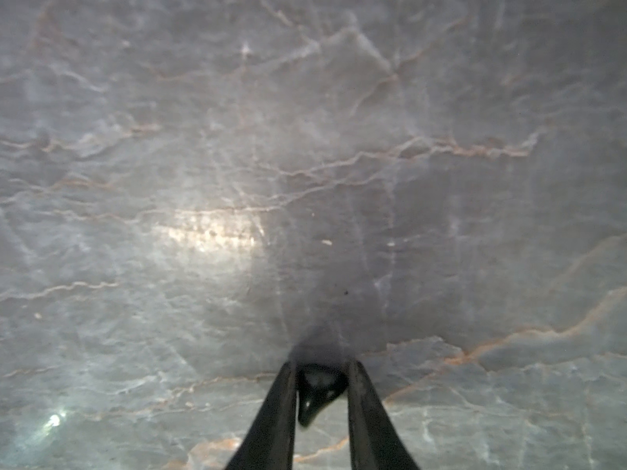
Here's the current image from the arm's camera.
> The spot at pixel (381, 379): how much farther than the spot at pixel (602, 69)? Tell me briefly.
The spot at pixel (381, 379) sits 0.039 m further back.
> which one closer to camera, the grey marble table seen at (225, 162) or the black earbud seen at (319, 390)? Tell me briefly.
The grey marble table is the nearer one.
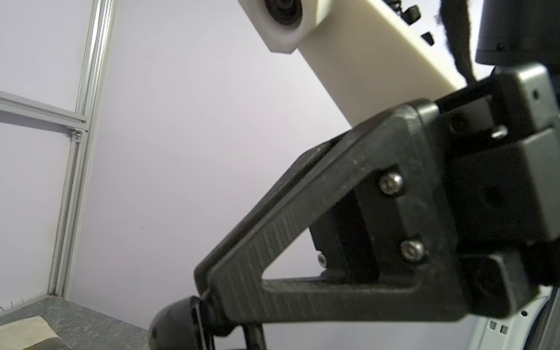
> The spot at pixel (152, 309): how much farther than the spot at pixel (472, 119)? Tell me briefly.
The spot at pixel (152, 309) sits 0.640 m further back.
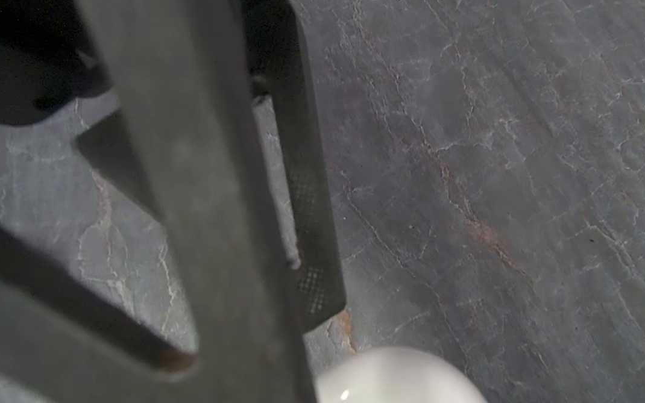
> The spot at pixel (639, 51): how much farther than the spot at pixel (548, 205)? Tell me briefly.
The spot at pixel (639, 51) sits 0.066 m further back.
